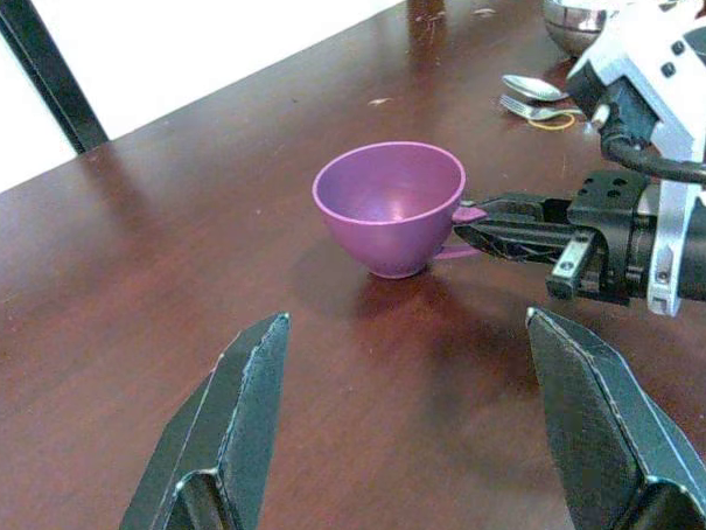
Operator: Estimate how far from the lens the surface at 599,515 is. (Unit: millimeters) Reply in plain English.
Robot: The distance from the camera to the surface at 599,515 is 74mm.
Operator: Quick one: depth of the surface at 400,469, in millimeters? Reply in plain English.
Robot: The surface at 400,469 is at a depth of 246mm.
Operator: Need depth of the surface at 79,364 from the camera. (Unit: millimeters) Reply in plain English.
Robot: The distance between the lens and the surface at 79,364 is 341mm.
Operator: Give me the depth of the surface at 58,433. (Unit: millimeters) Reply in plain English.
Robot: In this image, the depth of the surface at 58,433 is roughly 299mm.
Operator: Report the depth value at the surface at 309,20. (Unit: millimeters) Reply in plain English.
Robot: The distance from the camera to the surface at 309,20 is 798mm.
